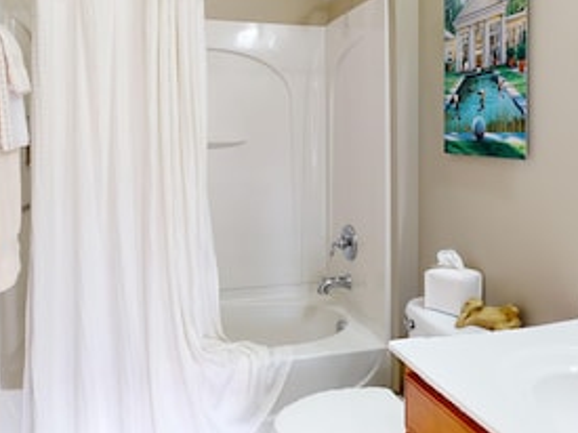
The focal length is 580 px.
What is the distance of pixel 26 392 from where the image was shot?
6.84 feet

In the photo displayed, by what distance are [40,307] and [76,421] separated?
452 mm

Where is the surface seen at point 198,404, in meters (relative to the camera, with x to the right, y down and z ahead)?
(-0.36, 0.74, 2.23)

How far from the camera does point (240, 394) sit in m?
2.30

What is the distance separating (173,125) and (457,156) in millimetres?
1067

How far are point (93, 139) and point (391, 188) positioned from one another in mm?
1222

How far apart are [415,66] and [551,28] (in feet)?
2.53

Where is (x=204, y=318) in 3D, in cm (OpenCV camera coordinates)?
(-34, 41, 231)

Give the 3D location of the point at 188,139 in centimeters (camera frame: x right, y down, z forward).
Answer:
(-39, -29, 222)

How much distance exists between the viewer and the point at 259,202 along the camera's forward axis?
10.7 ft

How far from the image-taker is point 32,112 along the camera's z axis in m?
2.05

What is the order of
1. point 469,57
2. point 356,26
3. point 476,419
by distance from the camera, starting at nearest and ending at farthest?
point 476,419 → point 469,57 → point 356,26

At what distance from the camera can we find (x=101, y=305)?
2.14 meters

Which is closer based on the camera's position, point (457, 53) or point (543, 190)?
point (543, 190)

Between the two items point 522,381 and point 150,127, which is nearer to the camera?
point 522,381

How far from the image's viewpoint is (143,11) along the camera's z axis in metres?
2.18

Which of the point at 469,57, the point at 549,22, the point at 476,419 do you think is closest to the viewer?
the point at 476,419

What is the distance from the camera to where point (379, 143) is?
2581 millimetres

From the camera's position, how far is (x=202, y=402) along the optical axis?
225 cm

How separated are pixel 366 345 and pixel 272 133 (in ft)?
4.44

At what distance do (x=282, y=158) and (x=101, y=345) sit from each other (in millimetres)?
1559

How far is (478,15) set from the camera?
6.56 feet

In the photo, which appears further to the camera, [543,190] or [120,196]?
[120,196]
